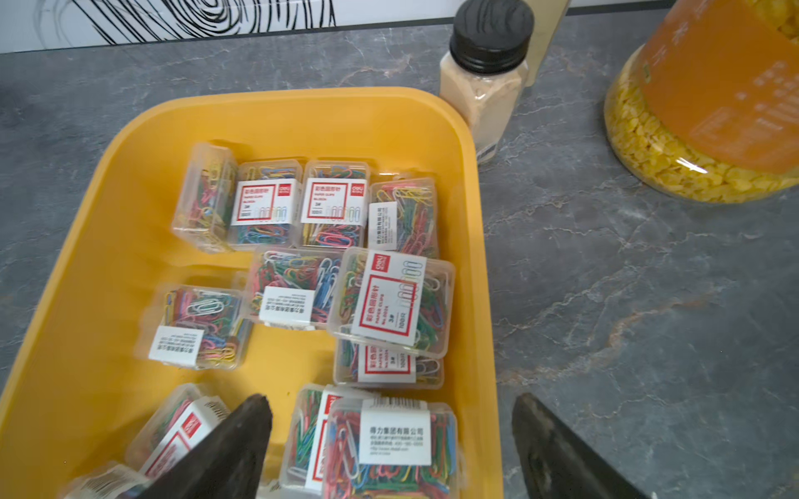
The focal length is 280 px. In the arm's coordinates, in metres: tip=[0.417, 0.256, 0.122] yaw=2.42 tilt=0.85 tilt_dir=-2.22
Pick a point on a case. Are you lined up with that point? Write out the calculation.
Case: pixel (389, 445)
Where the gripper would land if lowered straight down: (404, 391)
Offset right in the picture ≈ -0.006 m
Offset up in the picture ≈ -0.022 m
Picture right, in the arm's axes = (cos(yaw), sin(yaw)) = (cos(2.42), sin(2.42)) = (-0.751, 0.661)
Picture up, in the arm's axes = (-sin(yaw), cos(yaw)) = (-0.661, -0.751)
Move = offset right · picture right + offset up · picture up = -0.006 · (-0.751, 0.661) + (-0.022) · (-0.661, -0.751) = (0.019, 0.013) m
New position = tip + move = (0.417, 0.256) + (0.019, 0.013) = (0.436, 0.269) m
Length of the move = √(0.019² + 0.013²) = 0.023 m
Lined up (within 0.02 m)? 0.023 ≥ 0.02, so no
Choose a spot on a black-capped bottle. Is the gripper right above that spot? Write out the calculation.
Black-capped bottle: pixel (484, 78)
Where the gripper would land if lowered straight down: (404, 391)
Offset right in the picture ≈ 0.050 m
Offset up in the picture ≈ 0.153 m
Picture right, in the arm's axes = (cos(yaw), sin(yaw)) = (cos(2.42), sin(2.42)) = (-0.751, 0.661)
Picture up, in the arm's axes = (-sin(yaw), cos(yaw)) = (-0.661, -0.751)
Move = offset right · picture right + offset up · picture up = 0.050 · (-0.751, 0.661) + 0.153 · (-0.661, -0.751) = (-0.139, -0.082) m
New position = tip + move = (0.417, 0.256) + (-0.139, -0.082) = (0.278, 0.174) m
Length of the move = √((-0.139)² + (-0.082)²) = 0.161 m
Lined up (within 0.02 m)? 0.161 ≥ 0.02, so no
